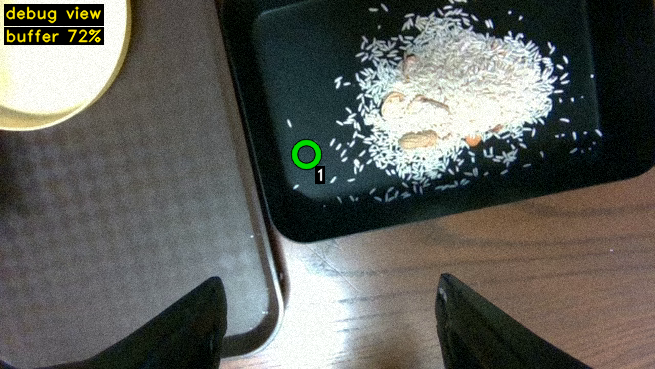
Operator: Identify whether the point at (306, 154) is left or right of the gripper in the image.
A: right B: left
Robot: B
